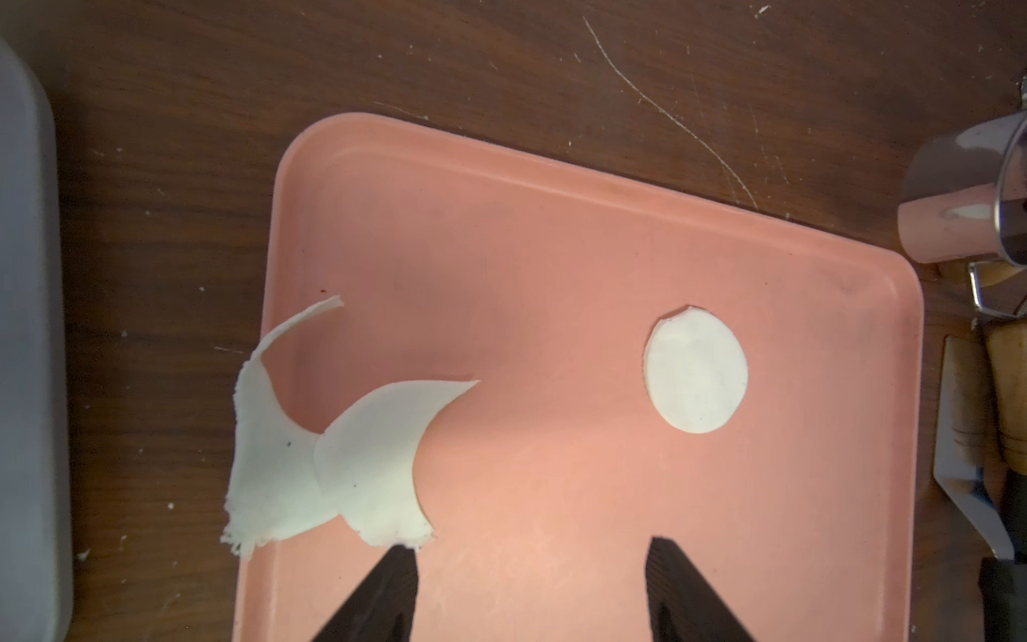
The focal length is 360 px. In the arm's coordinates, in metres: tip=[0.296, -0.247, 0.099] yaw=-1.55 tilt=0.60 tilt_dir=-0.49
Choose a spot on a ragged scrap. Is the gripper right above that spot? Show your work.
Ragged scrap: pixel (312, 455)
Spot straight below the gripper: (460, 465)
Offset right in the image ≈ -0.060 m
Offset up in the image ≈ 0.011 m
Image right, in the arm's axes = (cos(yaw), sin(yaw)) = (cos(-1.55), sin(-1.55)) = (0.021, -1.000)
Image up, in the arm's axes = (-sin(yaw), cos(yaw)) = (1.000, 0.021)
Move = offset right × image right + offset up × image up = -0.060 × (0.021, -1.000) + 0.011 × (1.000, 0.021) = (0.010, 0.060) m
New position = tip + move = (0.296, -0.247) + (0.010, 0.060) = (0.306, -0.187) m
Distance to move = √(0.010² + 0.060²) = 0.061 m
Lined up (within 0.02 m)? 0.061 ≥ 0.02, so no
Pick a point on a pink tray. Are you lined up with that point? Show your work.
Pink tray: pixel (556, 166)
Spot straight below the gripper: (460, 465)
Offset right in the image ≈ 0.046 m
Offset up in the image ≈ 0.137 m
Image right, in the arm's axes = (cos(yaw), sin(yaw)) = (cos(-1.55), sin(-1.55)) = (0.021, -1.000)
Image up, in the arm's axes = (-sin(yaw), cos(yaw)) = (1.000, 0.021)
Move = offset right × image right + offset up × image up = 0.046 × (0.021, -1.000) + 0.137 × (1.000, 0.021) = (0.138, -0.043) m
New position = tip + move = (0.296, -0.247) + (0.138, -0.043) = (0.434, -0.290) m
Distance to move = √(0.138² + (-0.043)²) = 0.145 m
Lined up (within 0.02 m)? 0.145 ≥ 0.02, so no
